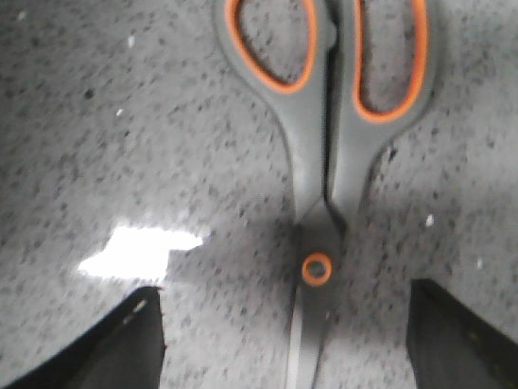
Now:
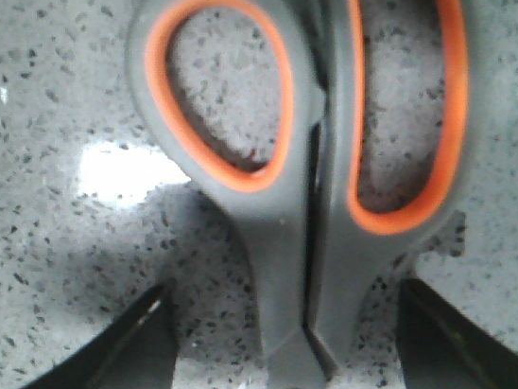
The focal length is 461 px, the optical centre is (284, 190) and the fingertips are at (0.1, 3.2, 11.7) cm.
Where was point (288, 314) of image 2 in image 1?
[313, 185]
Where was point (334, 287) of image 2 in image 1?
[345, 163]
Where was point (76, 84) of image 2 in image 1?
[177, 34]
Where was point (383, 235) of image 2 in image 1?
[377, 124]
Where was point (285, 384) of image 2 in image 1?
[311, 244]
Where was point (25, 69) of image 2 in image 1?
[147, 24]
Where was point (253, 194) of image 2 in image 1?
[290, 95]
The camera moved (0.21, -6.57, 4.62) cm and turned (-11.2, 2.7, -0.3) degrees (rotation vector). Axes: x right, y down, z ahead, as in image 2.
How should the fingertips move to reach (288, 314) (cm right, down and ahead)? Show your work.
Same point in image 1: (313, 185)
Lens distortion: small
With the camera's turn undone = (313, 185) rotated by (11.2, -2.7, 0.3) degrees = (292, 94)
Disparity in y = 94 − 314 = -220 px
Pixels from centre = 94 − 190 = -96 px
Depth = (focal length × move down − pixels from centre × move ahead) ÷ disparity = (461 × (-6.57) − (-96) × 4.62) ÷ (-220) = (-3028.77 − (-443.52)) ÷ (-220) = -2585.25 ÷ (-220) = 11.8 cm
Right of the camera = (x − centre x) × depth ÷ focal length = (288 − 284) × 11.8 ÷ 461 = 0.1 cm
Down from the camera = (y − centre y) × depth ÷ focal length = (314 − 190) × 11.8 ÷ 461 = 3.2 cm
Offset = (right, down, depth) − fingertips = (0.1, 3.2, 11.8) − (0.1, 3.2, 11.7) = (0.0, 0.0, 0.1) cm
Would the fingertips close on that exact spot? yes
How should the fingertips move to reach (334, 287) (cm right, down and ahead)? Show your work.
Same point in image 1: (345, 163)
Lens distortion: small
With the camera's turn undone = (345, 163) rotated by (11.2, -2.7, 0.3) degrees = (325, 71)
Disparity in y = 71 − 287 = -216 px
Pixels from centre = 71 − 190 = -119 px
Depth = (focal length × move down − pixels from centre × move ahead) ÷ disparity = (461 × (-6.57) − (-119) × 4.62) ÷ (-216) = (-3028.77 − (-549.78)) ÷ (-216) = -2478.99 ÷ (-216) = 11.5 cm
Right of the camera = (x − centre x) × depth ÷ focal length = (334 − 284) × 11.5 ÷ 461 = 1.2 cm
Down from the camera = (y − centre y) × depth ÷ focal length = (287 − 190) × 11.5 ÷ 461 = 2.4 cm
Offset = (right, down, depth) − fingertips = (1.2, 2.4, 11.5) − (0.1, 3.2, 11.7) = (1.1, -0.8, -0.2) cm
Would the fingertips close on that exact spot? yes
